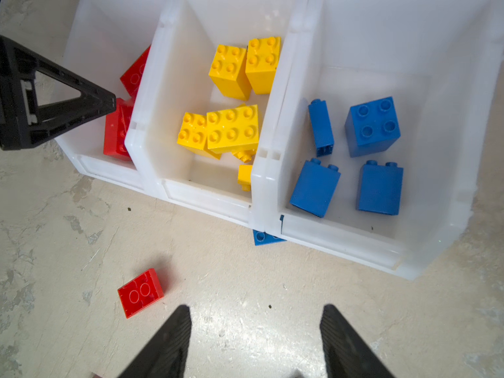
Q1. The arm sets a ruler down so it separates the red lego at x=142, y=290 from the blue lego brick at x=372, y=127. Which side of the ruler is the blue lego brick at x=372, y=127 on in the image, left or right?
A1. right

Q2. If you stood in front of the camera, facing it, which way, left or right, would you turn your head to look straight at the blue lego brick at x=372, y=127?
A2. left

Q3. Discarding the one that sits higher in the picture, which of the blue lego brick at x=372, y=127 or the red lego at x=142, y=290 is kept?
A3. the red lego

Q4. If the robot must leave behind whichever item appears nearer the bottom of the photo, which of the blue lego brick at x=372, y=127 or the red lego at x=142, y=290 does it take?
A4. the blue lego brick

